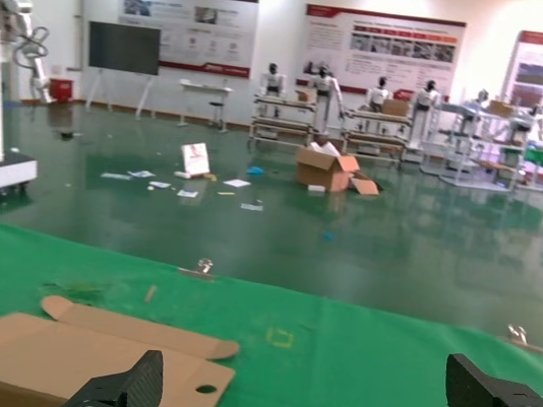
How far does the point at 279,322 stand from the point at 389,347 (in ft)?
0.598

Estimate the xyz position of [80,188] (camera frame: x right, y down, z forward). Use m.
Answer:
(-1.695, -0.137, 3.565)

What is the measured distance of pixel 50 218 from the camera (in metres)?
2.837

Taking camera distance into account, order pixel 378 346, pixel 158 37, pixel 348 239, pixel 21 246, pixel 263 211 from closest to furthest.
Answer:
pixel 378 346 → pixel 21 246 → pixel 348 239 → pixel 263 211 → pixel 158 37

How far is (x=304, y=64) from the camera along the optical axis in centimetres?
756.5

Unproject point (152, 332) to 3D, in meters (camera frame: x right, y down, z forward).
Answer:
(-0.176, 0.190, 0.596)

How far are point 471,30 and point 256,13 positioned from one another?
3.911 m

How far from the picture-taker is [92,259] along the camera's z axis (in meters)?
0.788

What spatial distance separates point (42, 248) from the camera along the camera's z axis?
801mm

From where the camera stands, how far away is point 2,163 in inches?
115.95

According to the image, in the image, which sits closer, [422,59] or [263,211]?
[263,211]

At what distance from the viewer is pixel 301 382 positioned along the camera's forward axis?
0.540 m

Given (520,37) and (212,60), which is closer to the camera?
(520,37)

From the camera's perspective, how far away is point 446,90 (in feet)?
23.533

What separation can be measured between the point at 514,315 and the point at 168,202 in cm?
280.7

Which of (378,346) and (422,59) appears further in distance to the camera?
(422,59)

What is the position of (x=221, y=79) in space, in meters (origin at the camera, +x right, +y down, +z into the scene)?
(-1.005, -2.482, 7.919)

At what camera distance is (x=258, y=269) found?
263.2 centimetres

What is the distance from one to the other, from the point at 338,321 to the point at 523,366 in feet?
0.984

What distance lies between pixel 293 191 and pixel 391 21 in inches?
176.59

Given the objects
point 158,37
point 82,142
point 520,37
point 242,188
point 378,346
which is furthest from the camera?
point 158,37

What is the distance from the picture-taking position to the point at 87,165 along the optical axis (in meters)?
4.271

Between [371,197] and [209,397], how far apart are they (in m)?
4.576
